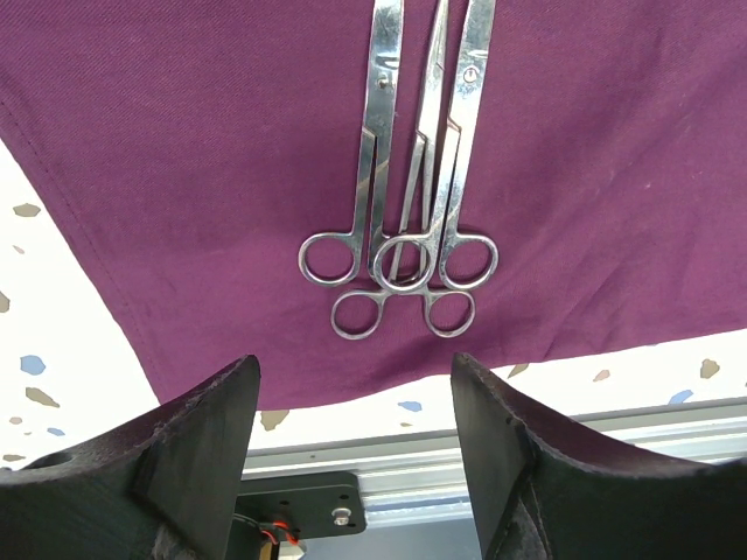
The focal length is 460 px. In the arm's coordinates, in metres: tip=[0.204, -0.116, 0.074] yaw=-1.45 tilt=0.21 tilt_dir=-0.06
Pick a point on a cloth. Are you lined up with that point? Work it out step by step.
Cloth: at (182, 133)
Spot straight below the gripper: (355, 260)
Offset right in the image ≈ -0.060 m
Offset up in the image ≈ 0.055 m
Image right, in the arm's axes = (cos(yaw), sin(yaw)) = (cos(-1.45), sin(-1.45)) = (0.121, -0.993)
Image up, in the arm's axes = (-sin(yaw), cos(yaw)) = (0.993, 0.121)
Move = offset right × image right + offset up × image up = -0.060 × (0.121, -0.993) + 0.055 × (0.993, 0.121) = (0.047, 0.066) m
Target = tip + move = (0.204, -0.116) + (0.047, 0.066) = (0.251, -0.050) m
Length of the move = √(0.047² + 0.066²) = 0.081 m
Lined up (within 0.02 m)? 0.081 ≥ 0.02, so no
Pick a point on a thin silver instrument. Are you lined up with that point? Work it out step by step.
Thin silver instrument: at (424, 148)
Spot straight below the gripper: (355, 260)
Offset right in the image ≈ 0.026 m
Offset up in the image ≈ 0.049 m
Image right, in the arm's axes = (cos(yaw), sin(yaw)) = (cos(-1.45), sin(-1.45)) = (0.121, -0.993)
Image up, in the arm's axes = (-sin(yaw), cos(yaw)) = (0.993, 0.121)
Move = offset right × image right + offset up × image up = 0.026 × (0.121, -0.993) + 0.049 × (0.993, 0.121) = (0.052, -0.020) m
Target = tip + move = (0.204, -0.116) + (0.052, -0.020) = (0.256, -0.136) m
Length of the move = √(0.052² + (-0.020)²) = 0.056 m
Lined up (within 0.02 m)? 0.056 ≥ 0.02, so no
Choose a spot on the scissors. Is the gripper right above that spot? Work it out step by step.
Scissors: at (385, 49)
Spot straight below the gripper: (355, 260)
Offset right in the image ≈ 0.011 m
Offset up in the image ≈ 0.082 m
Image right, in the arm's axes = (cos(yaw), sin(yaw)) = (cos(-1.45), sin(-1.45)) = (0.121, -0.993)
Image up, in the arm's axes = (-sin(yaw), cos(yaw)) = (0.993, 0.121)
Move = offset right × image right + offset up × image up = 0.011 × (0.121, -0.993) + 0.082 × (0.993, 0.121) = (0.083, -0.001) m
Target = tip + move = (0.204, -0.116) + (0.083, -0.001) = (0.287, -0.117) m
Length of the move = √(0.083² + (-0.001)²) = 0.083 m
Lined up (within 0.02 m)? 0.083 ≥ 0.02, so no
